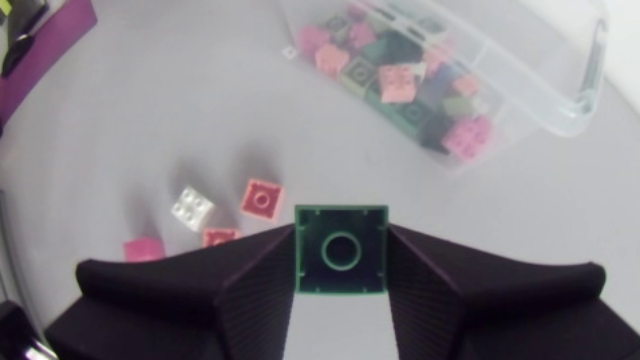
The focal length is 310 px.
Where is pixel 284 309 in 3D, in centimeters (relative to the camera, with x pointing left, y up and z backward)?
(1.1, -4.0, -8.8)

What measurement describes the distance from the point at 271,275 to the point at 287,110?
262 millimetres

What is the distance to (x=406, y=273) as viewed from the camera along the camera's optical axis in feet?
0.247

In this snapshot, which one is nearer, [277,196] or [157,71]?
[277,196]

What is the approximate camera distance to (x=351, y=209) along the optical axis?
9.8 centimetres

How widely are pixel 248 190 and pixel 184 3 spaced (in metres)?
0.346

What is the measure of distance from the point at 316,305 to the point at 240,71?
268mm

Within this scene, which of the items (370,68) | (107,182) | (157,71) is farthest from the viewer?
(157,71)

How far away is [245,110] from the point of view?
1.043ft

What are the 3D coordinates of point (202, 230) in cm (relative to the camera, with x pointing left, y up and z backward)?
(11.3, -5.1, -27.7)

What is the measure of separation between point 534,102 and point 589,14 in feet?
0.572

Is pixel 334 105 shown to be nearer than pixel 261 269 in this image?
No

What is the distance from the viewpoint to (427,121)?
0.247 metres

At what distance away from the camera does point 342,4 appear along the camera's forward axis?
18.9 cm

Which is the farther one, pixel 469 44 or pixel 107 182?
pixel 107 182

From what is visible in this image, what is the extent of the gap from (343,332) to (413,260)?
0.686 ft

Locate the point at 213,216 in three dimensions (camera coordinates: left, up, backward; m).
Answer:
(0.103, -0.036, -0.282)

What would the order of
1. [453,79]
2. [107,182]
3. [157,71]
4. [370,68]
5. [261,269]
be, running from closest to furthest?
1. [261,269]
2. [453,79]
3. [370,68]
4. [107,182]
5. [157,71]

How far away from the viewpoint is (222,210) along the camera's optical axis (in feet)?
0.931

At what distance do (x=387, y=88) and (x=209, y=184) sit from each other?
0.194 meters

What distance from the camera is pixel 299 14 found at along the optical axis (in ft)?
0.830

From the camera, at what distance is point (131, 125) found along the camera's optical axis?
12.59 inches

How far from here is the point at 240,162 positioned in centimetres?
29.9
